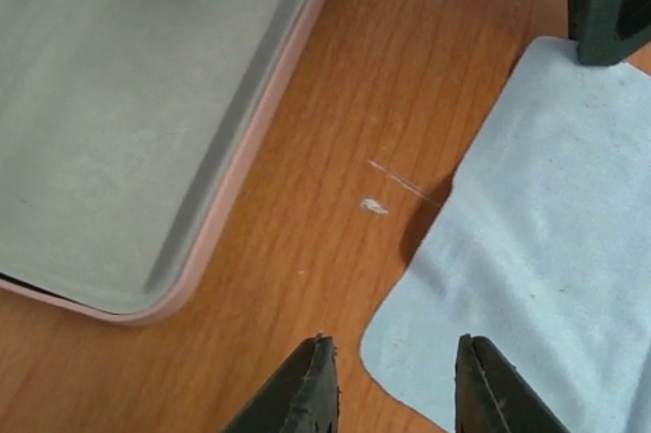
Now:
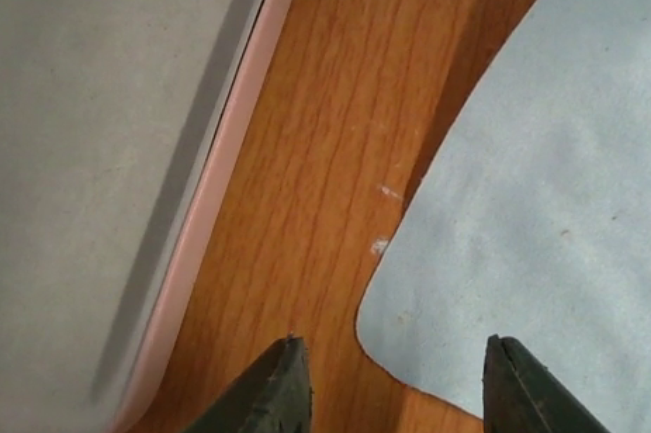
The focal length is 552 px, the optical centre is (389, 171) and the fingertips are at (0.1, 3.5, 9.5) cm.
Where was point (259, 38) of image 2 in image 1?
[288, 53]
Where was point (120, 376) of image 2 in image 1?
[168, 276]
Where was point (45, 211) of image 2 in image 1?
[121, 158]
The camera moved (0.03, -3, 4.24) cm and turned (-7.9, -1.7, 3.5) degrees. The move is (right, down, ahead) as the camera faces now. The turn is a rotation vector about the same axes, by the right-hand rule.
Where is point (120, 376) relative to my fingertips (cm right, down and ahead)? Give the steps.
Same point in image 1: (168, 276)
Lens distortion: small
Corrected for the turn = (168, 276) rotated by (7.9, 1.7, -3.5) degrees = (195, 210)
Parallax in y = 210 − 376 = -166 px
Pixels from centre = 210 − 171 = 39 px
Depth = (focal length × move down − pixels from centre × move ahead) ÷ parallax = (552 × (-3) − 39 × 4.24) ÷ (-166) = (-1656 − 165.36) ÷ (-166) = -1821.36 ÷ (-166) = 11.0 cm
Right of the camera = (x − centre x) × depth ÷ focal length = (120 − 389) × 11.0 ÷ 552 = -5.4 cm
Down from the camera = (y − centre y) × depth ÷ focal length = (376 − 171) × 11.0 ÷ 552 = 4.1 cm
From the fingertips = (right, down, depth) − fingertips = (-5.4, 4.1, 11.0) − (0.1, 3.5, 9.5) = (-5.5, 0.6, 1.5) cm
Between the fingers? no
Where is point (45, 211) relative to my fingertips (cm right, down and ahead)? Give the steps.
Same point in image 1: (121, 158)
Lens distortion: small
Corrected for the turn = (121, 158) rotated by (7.9, 1.7, -3.5) degrees = (136, 98)
Parallax in y = 98 − 211 = -113 px
Pixels from centre = 98 − 171 = -73 px
Depth = (focal length × move down − pixels from centre × move ahead) ÷ parallax = (552 × (-3) − (-73) × 4.24) ÷ (-113) = (-1656 − (-309.52)) ÷ (-113) = -1346.48 ÷ (-113) = 11.9 cm
Right of the camera = (x − centre x) × depth ÷ focal length = (45 − 389) × 11.9 ÷ 552 = -7.4 cm
Down from the camera = (y − centre y) × depth ÷ focal length = (211 − 171) × 11.9 ÷ 552 = 0.9 cm
From the fingertips = (right, down, depth) − fingertips = (-7.4, 0.9, 11.9) − (0.1, 3.5, 9.5) = (-7.5, -2.6, 2.4) cm
Between the fingers? no
